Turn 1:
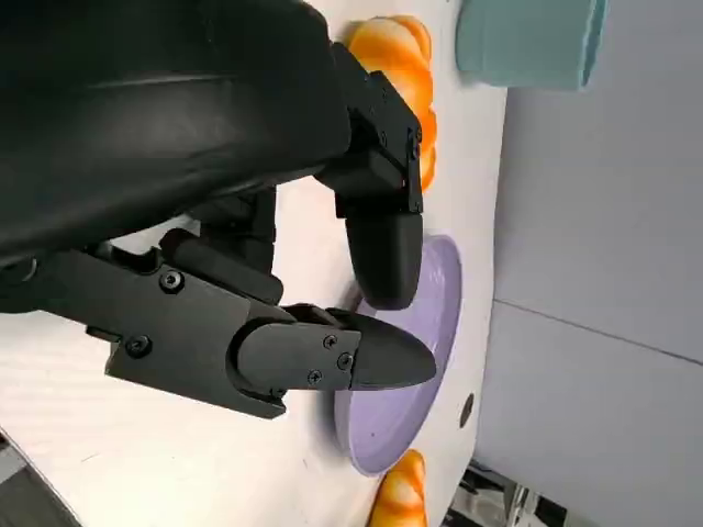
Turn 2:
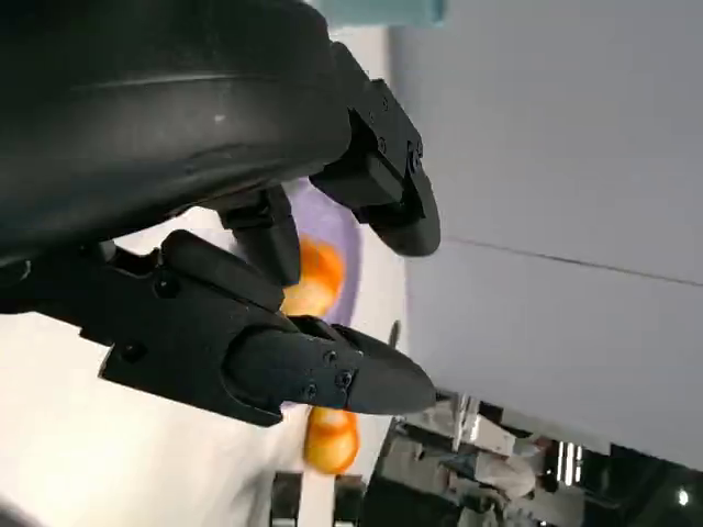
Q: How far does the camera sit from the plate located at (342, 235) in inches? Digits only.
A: 16.5
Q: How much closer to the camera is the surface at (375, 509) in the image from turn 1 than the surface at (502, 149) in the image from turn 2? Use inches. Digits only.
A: 3.9
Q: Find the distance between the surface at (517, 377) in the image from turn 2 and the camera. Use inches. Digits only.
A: 28.5
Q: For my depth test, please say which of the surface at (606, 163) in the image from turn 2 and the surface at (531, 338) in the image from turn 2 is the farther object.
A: surface at (531, 338) in the image from turn 2
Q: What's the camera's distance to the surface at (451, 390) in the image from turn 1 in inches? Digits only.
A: 22.1
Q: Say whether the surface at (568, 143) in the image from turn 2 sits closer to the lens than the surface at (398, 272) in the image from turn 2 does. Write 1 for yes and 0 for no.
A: 1
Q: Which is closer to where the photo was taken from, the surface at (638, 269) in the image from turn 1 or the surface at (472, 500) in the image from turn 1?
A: surface at (638, 269) in the image from turn 1
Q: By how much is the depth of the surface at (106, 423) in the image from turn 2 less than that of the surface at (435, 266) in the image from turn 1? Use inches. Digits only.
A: 5.8
